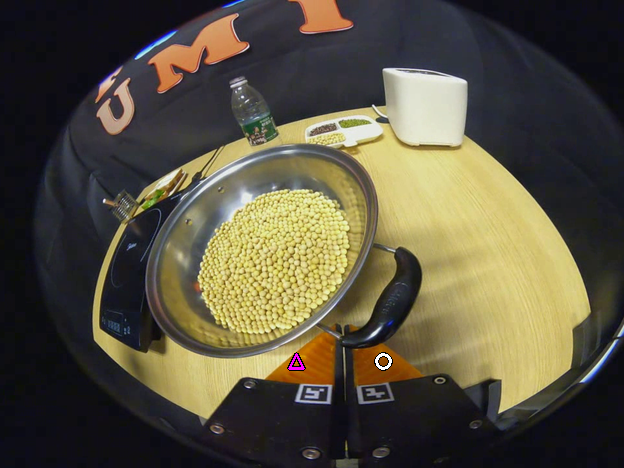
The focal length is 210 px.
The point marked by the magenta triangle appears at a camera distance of ninety-two millimetres.
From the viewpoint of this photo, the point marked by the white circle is eighty-five millimetres away.
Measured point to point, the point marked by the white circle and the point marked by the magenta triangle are forty-seven millimetres apart.
